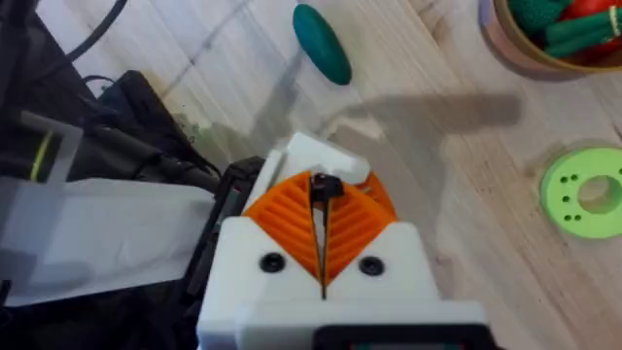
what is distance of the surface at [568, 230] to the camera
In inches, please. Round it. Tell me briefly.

Close to 14 inches.

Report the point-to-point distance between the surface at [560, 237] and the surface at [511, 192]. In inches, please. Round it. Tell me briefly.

About 3 inches.

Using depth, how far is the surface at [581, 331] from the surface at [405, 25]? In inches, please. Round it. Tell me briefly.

Roughly 15 inches.

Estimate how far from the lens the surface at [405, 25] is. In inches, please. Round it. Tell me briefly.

Estimated at 14 inches.

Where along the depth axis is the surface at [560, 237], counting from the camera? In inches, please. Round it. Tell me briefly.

Around 14 inches.

